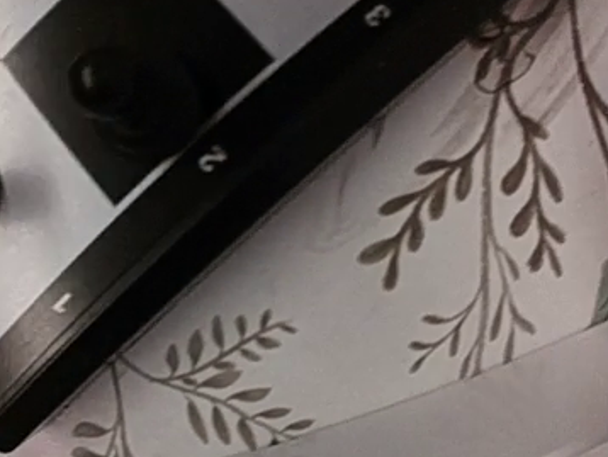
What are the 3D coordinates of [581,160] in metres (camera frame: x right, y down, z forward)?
(0.050, -0.012, 0.096)

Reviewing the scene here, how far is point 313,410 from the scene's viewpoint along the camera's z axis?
9.9 cm

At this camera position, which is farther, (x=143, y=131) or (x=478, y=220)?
(x=478, y=220)

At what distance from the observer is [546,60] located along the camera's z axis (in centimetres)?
9.5

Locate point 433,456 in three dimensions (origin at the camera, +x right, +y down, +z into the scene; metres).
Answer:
(0.018, 0.031, 0.074)

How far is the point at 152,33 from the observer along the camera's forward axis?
0.265 feet

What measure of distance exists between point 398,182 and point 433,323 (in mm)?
25

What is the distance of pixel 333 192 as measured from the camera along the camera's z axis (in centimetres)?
9.7

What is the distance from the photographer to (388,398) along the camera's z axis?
98 mm

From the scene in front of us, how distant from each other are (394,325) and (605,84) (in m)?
0.059

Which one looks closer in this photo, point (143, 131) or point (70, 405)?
point (143, 131)

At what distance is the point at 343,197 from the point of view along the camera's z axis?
3.83 inches

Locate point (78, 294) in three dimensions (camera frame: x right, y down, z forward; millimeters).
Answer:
(-34, 10, 83)

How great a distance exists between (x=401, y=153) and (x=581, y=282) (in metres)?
0.040

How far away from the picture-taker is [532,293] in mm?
97

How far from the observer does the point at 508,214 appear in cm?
9.6

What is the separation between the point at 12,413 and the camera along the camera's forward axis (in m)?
0.084

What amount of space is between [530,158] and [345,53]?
39 millimetres

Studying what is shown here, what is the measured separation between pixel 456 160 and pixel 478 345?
0.107 ft

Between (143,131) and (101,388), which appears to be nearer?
(143,131)

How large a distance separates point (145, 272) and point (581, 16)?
0.089m
